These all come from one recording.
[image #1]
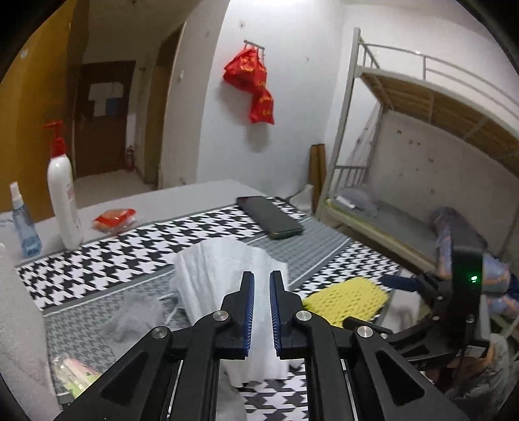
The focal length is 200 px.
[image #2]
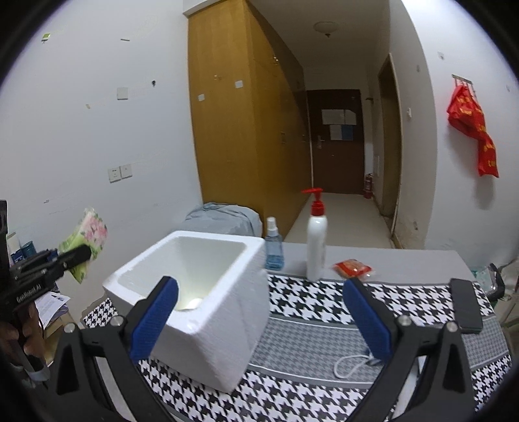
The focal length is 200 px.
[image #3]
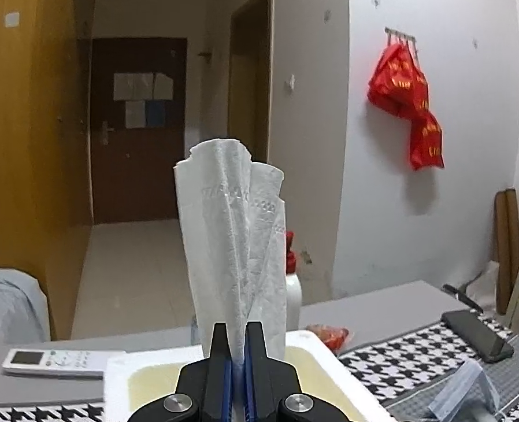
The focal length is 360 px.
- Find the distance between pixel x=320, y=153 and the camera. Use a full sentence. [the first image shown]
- The camera sees pixel x=320, y=153 at a depth of 2.19 metres.
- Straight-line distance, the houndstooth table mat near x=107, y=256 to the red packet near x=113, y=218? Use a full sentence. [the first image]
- From the houndstooth table mat near x=107, y=256 to the red packet near x=113, y=218 it is 0.08 metres.
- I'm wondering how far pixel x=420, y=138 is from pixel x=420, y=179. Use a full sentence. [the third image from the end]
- Taking depth into account, pixel x=420, y=179 and pixel x=420, y=138 are 0.45 metres apart.
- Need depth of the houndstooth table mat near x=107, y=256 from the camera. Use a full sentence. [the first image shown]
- Measured from the camera, the houndstooth table mat near x=107, y=256 is 0.23 metres away.
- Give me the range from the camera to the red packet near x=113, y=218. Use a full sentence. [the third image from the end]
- The red packet near x=113, y=218 is at a depth of 0.28 metres.
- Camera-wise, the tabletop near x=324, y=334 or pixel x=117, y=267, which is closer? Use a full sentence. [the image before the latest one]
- Comparing how far the tabletop near x=324, y=334 and pixel x=117, y=267 are from the camera, the nearer is the tabletop near x=324, y=334.
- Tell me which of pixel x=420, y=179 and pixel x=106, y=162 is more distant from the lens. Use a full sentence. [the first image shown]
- Out of pixel x=420, y=179 and pixel x=106, y=162, the one further from the camera is pixel x=106, y=162.
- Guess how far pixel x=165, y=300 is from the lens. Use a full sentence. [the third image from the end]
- From where the picture was taken, pixel x=165, y=300 is about 0.20 metres away.
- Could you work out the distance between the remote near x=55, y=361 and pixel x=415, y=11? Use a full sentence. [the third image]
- Between the remote near x=55, y=361 and pixel x=415, y=11, the distance is 1.99 metres.
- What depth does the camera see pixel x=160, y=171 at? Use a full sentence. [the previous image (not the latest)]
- Pixel x=160, y=171 appears at a camera distance of 1.28 metres.
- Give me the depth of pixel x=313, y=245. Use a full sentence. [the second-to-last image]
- Measured from the camera, pixel x=313, y=245 is 0.38 metres away.
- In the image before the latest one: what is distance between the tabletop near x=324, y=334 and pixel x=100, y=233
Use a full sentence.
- The estimated distance from pixel x=100, y=233 to the tabletop near x=324, y=334 is 0.36 metres.
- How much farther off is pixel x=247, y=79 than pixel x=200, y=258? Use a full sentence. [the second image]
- The front-to-back separation from pixel x=200, y=258 back to pixel x=247, y=79 is 0.88 metres.
